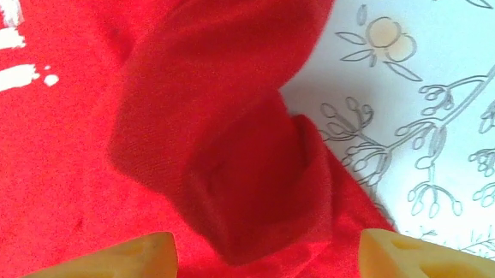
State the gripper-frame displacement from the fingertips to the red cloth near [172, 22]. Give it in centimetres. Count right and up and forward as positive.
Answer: (-2.3, 5.9, 1.4)
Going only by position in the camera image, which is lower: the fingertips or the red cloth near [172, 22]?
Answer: the fingertips
